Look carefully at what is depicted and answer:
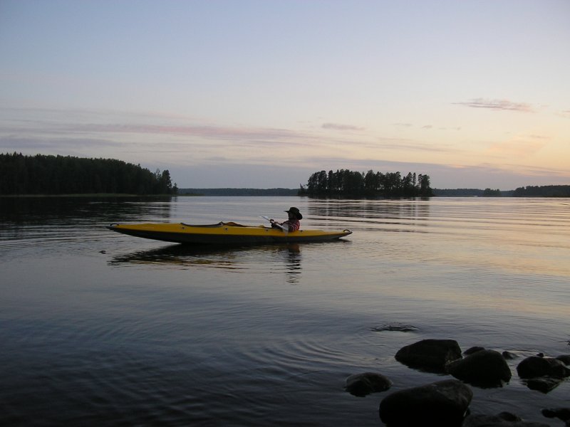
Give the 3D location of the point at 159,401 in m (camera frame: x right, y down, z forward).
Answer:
(-1.57, 2.35, 6.44)

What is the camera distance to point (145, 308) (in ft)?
37.9

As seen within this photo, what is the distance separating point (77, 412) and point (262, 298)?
23.4 ft

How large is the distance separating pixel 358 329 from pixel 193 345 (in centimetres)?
326

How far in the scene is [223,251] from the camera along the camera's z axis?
23.0 m

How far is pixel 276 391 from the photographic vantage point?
6863 mm

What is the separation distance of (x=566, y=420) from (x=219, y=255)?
16571 millimetres

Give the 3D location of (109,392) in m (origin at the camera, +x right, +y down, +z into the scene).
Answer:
(-2.27, 2.31, 6.67)

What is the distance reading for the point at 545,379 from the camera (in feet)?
24.0

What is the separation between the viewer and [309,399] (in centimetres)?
664

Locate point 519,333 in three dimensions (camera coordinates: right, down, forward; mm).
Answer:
(4566, 2335, 10039)

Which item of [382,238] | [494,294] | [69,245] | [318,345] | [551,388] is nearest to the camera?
[551,388]

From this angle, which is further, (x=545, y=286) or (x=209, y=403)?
(x=545, y=286)

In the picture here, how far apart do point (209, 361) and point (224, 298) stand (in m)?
4.88

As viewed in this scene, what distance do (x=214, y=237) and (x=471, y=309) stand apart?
1435cm

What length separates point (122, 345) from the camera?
28.5 ft

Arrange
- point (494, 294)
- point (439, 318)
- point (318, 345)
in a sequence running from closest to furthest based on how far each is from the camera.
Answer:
point (318, 345), point (439, 318), point (494, 294)

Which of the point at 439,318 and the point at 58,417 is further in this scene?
the point at 439,318

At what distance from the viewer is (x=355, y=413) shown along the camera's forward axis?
629cm

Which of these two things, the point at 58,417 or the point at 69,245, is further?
the point at 69,245

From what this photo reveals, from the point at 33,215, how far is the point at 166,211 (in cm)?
1825

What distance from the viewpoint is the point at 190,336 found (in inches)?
368

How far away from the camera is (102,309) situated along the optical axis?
1138 centimetres
